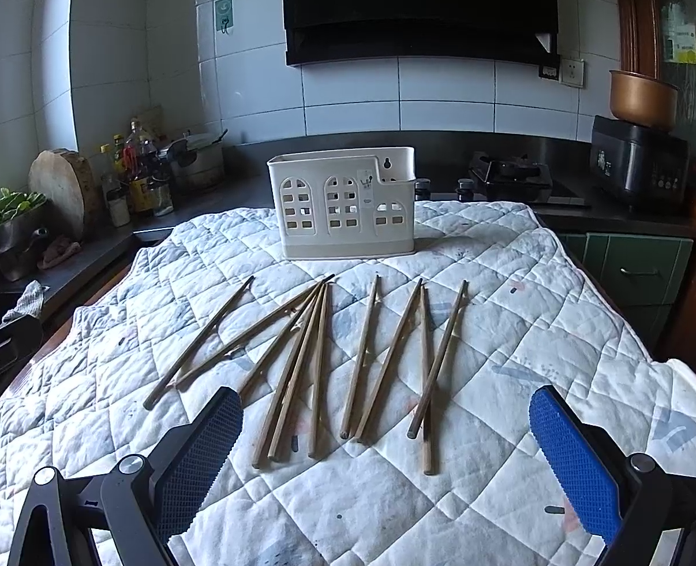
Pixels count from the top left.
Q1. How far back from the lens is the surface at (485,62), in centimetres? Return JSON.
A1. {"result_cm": 98.4}

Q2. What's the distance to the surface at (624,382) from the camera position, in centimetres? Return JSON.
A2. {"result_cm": 23.3}

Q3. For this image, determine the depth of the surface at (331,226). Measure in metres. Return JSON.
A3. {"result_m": 0.489}

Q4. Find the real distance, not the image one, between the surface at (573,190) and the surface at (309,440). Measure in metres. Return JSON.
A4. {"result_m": 0.995}

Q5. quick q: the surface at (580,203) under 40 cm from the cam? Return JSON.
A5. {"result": false}

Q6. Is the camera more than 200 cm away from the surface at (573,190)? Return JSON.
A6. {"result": false}

